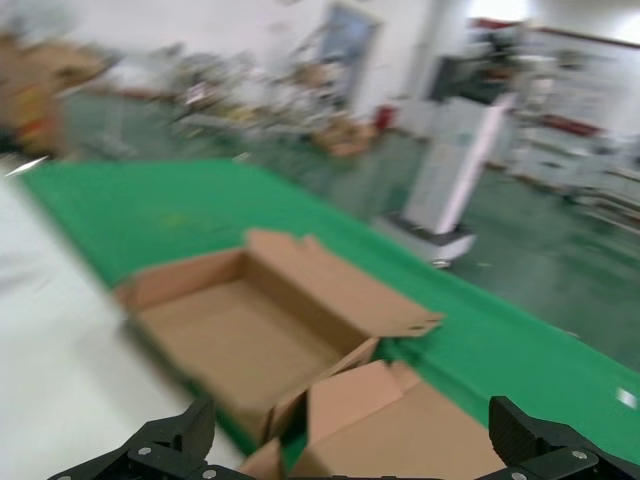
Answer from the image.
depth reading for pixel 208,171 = 100.3cm.
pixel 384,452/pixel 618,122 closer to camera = Pixel 384,452.
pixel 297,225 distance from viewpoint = 85.0cm.
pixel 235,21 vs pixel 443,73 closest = Pixel 235,21.
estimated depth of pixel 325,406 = 37.4cm.
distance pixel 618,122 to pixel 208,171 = 589.1cm.
